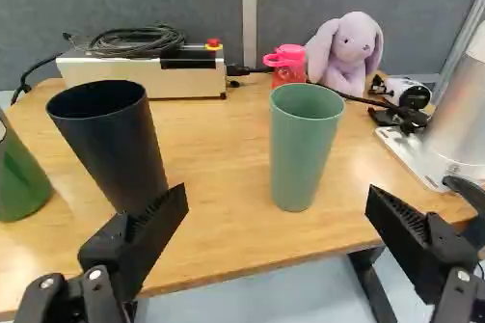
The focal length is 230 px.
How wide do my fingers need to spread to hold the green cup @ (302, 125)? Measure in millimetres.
Something like 68 millimetres.

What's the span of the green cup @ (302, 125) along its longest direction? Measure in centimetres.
16.8 centimetres or so.

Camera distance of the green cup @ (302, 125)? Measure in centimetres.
That's 23.2 centimetres.

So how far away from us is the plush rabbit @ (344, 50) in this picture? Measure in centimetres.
About 55.6 centimetres.

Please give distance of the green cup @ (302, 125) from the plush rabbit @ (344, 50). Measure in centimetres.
I'd say 40.4 centimetres.

